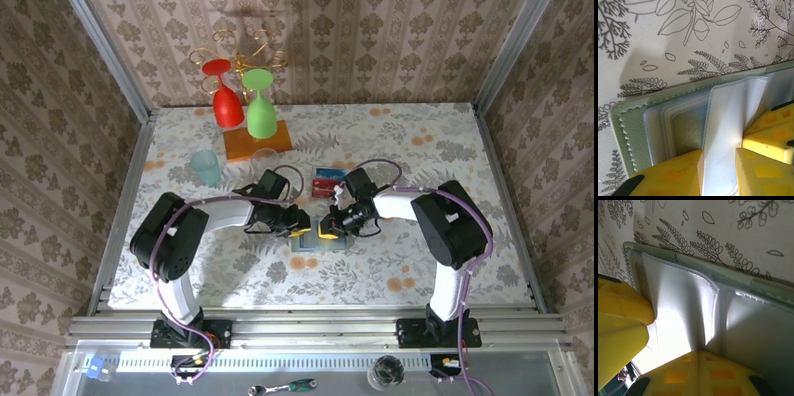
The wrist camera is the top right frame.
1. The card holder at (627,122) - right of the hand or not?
Nope.
